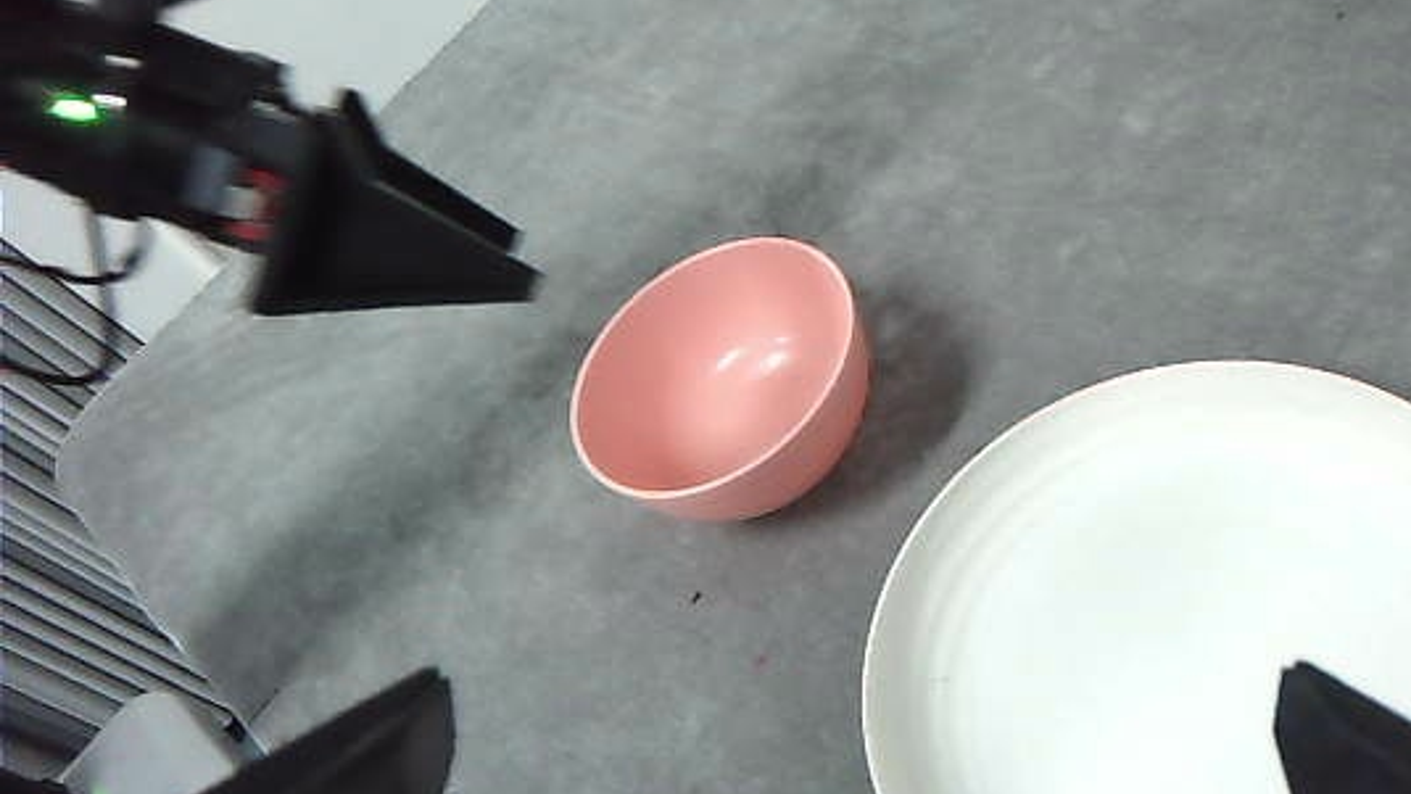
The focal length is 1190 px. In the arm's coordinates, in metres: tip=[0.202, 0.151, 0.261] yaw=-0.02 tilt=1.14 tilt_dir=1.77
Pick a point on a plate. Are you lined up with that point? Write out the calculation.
Plate: pixel (1232, 689)
Going straight down, the gripper lands: below the picture
Gap right in the picture ≈ 0.013 m
Gap up in the picture ≈ 0.113 m
Picture right, in the arm's axes = (cos(yaw), sin(yaw)) = (cos(-0.02), sin(-0.02)) = (1.000, -0.020)
Picture up, in the arm's axes = (-sin(yaw), cos(yaw)) = (0.020, 1.000)
Move = gap right * picture right + gap up * picture up = 0.013 * (1.000, -0.020) + 0.113 * (0.020, 1.000) = (0.015, 0.113) m
Target = tip + move = (0.202, 0.151) + (0.015, 0.113) = (0.217, 0.264) m
Length of the move = sqrt(0.015^2 + 0.113^2) = 0.114 m
Lined up (within 0.02 m)? 0.114 >= 0.02, so no
